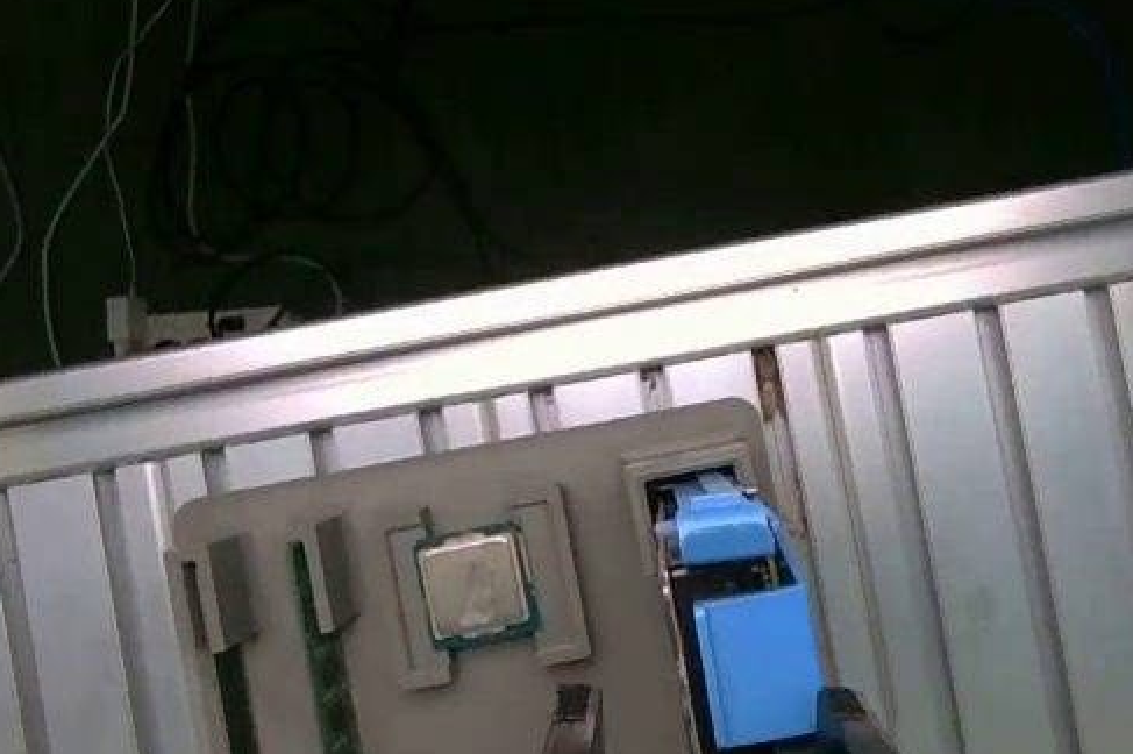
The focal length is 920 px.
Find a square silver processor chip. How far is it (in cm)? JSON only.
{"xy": [475, 587], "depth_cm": 30.1}
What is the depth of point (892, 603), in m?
0.32
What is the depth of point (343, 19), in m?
1.17
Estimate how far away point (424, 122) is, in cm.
116.4
